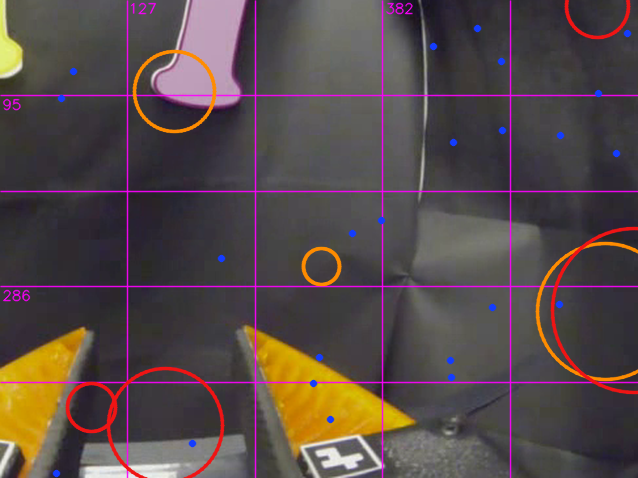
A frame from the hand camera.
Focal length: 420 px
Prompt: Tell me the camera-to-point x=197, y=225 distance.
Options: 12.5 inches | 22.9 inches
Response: 22.9 inches

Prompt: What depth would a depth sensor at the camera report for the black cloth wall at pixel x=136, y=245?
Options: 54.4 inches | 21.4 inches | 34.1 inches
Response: 21.4 inches

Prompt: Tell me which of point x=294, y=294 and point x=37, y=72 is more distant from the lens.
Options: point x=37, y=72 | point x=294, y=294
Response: point x=294, y=294

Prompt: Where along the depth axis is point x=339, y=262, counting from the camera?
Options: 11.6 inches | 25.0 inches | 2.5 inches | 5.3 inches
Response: 25.0 inches

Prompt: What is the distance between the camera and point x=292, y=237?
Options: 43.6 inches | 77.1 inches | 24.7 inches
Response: 24.7 inches

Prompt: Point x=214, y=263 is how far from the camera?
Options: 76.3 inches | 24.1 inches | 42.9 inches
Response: 24.1 inches

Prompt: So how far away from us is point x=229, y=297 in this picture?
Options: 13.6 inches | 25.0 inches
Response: 25.0 inches

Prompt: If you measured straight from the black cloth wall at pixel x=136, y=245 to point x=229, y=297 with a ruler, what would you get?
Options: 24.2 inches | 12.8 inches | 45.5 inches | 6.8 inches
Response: 6.8 inches

